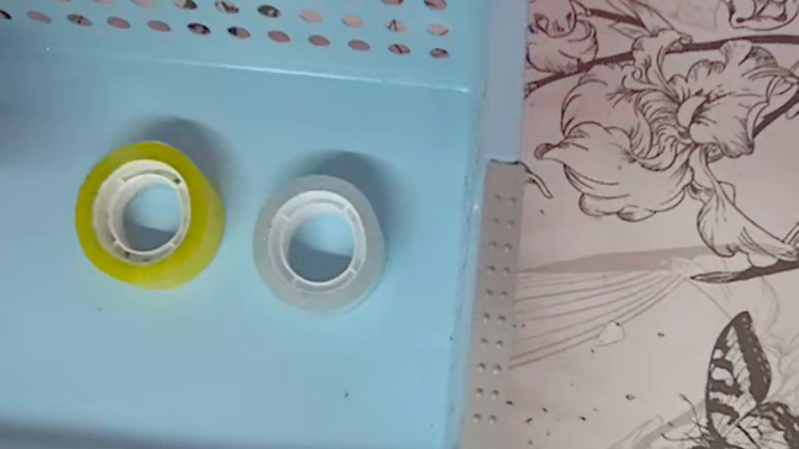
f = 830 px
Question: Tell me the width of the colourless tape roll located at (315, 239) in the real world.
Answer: 4.6 centimetres

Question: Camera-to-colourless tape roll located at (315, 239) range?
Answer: 31.4 centimetres

